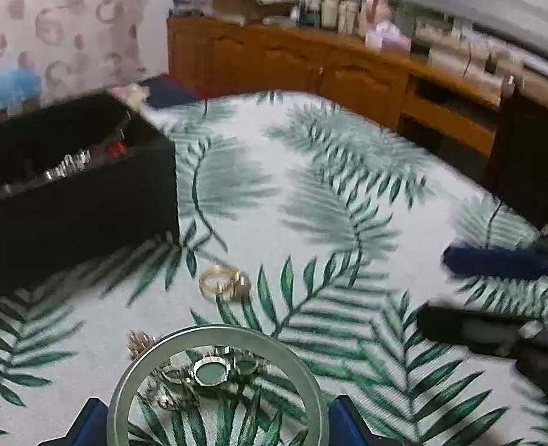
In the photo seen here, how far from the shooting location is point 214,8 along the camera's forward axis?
5.734ft

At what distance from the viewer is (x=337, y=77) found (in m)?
1.393

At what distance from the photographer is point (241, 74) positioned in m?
1.764

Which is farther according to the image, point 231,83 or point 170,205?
point 231,83

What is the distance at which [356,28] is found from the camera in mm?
1546

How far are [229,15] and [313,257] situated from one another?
1.843 metres

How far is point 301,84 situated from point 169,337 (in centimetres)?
154.9

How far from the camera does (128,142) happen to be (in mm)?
227

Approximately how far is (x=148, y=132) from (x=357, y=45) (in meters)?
1.341

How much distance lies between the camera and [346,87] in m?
1.379

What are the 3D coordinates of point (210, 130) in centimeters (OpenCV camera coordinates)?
(-5.5, -8.6, 34.1)

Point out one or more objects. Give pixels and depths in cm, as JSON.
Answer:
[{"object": "leaf-print bedspread", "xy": [346, 205], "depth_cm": 26.3}]

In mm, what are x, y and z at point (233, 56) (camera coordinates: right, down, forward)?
(-168, -827, 1763)

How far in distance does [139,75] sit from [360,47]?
132.9 cm

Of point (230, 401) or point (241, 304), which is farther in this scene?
point (241, 304)

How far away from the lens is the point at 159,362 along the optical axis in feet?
0.383

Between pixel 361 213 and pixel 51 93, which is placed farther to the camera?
pixel 51 93

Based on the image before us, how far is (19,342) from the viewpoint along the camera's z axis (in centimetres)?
14.2
